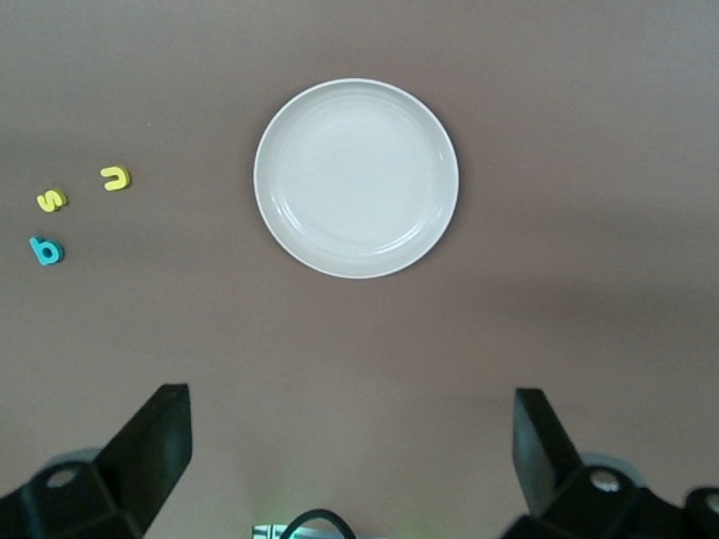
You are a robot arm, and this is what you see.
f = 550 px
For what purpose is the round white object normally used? It is normally used for serving or holding food.
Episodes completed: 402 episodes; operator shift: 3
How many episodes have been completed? 402 episodes
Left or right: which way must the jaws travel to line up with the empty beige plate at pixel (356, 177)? Left, as far as I can tell.
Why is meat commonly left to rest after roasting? Resting allows the juices to redistribute, so that the meat stays moist when it is carved.
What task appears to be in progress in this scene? The robot appears to be set up to handle the small colored letters, possibly by placing them on the plate.
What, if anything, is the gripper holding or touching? Nothing visible.
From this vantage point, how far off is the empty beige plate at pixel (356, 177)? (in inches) The depth is 21.8 inches.
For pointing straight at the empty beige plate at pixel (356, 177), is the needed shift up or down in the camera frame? Up from the camera's view.
